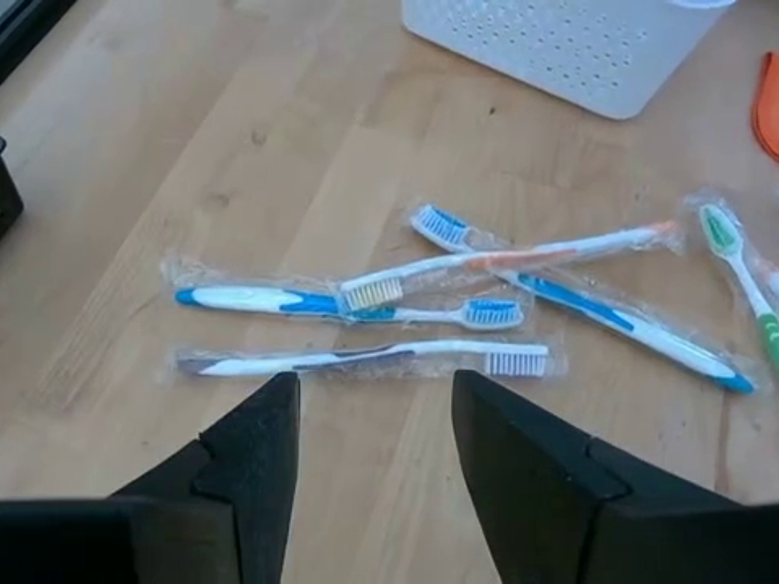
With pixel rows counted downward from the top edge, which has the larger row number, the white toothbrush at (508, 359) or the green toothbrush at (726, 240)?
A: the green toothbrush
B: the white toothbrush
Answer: B
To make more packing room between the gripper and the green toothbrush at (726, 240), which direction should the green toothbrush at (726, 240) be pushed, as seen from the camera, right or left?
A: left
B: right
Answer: B
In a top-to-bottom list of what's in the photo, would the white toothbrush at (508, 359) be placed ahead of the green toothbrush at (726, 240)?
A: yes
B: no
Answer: B
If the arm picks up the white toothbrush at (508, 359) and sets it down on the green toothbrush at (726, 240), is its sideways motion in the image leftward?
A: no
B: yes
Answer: A
